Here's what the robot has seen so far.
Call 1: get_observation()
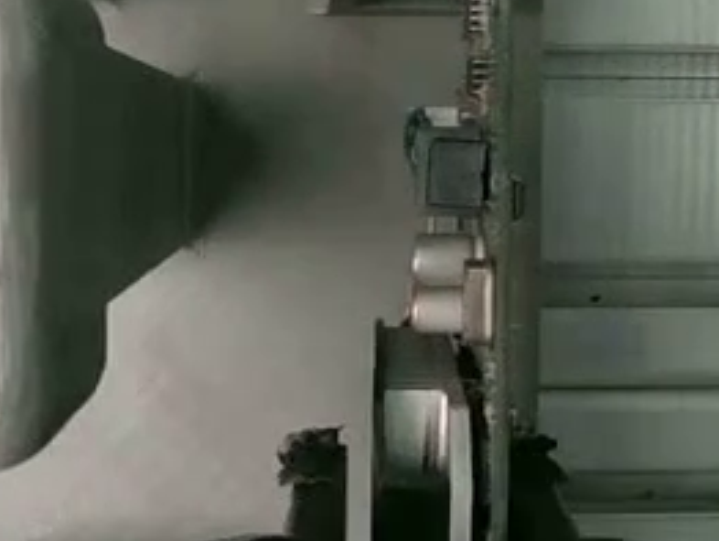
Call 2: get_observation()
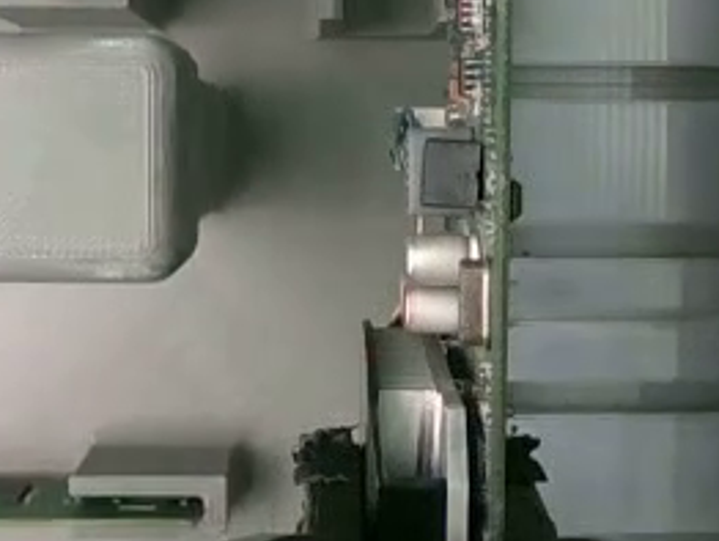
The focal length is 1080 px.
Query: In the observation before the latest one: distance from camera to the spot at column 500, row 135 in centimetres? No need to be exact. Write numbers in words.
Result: thirteen centimetres
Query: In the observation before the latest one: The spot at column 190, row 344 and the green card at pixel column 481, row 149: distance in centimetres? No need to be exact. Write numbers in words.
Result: eight centimetres
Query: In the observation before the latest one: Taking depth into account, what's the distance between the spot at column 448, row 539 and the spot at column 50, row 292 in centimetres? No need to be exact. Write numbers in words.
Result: eight centimetres
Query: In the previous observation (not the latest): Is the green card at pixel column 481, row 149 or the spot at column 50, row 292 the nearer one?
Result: the spot at column 50, row 292
